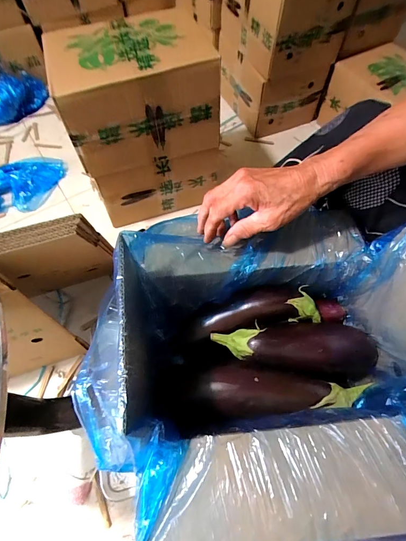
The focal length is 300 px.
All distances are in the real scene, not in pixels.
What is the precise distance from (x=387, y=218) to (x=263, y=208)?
0.194 m

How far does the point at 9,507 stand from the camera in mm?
501

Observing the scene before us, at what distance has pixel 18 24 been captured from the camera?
876 mm

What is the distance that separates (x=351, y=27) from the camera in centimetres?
75.8

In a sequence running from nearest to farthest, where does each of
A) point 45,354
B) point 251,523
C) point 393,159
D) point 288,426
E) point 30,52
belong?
point 251,523
point 288,426
point 393,159
point 45,354
point 30,52

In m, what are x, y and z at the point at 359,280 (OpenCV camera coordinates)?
(0.202, 0.013, 0.387)

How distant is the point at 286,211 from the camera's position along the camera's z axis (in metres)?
0.318

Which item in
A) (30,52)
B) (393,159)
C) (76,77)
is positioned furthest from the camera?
(30,52)

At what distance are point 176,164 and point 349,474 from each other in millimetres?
614

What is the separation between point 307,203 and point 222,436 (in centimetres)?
25.0

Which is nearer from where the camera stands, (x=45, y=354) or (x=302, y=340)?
(x=302, y=340)

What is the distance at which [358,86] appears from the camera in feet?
2.833

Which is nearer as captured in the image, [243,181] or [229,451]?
[229,451]

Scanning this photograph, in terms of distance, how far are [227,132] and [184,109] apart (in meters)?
0.365

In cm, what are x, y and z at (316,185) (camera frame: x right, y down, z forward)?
(11.9, -8.9, 31.3)

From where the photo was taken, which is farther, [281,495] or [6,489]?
[6,489]

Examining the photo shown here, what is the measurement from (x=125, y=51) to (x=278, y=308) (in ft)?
1.680

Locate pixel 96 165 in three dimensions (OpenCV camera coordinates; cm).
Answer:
(-21.4, -21.0, 59.6)

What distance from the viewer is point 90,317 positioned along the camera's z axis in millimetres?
667

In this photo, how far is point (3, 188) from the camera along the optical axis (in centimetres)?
79.7

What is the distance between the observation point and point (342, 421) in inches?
11.30

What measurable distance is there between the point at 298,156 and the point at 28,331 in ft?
1.610

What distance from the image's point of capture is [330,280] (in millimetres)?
391
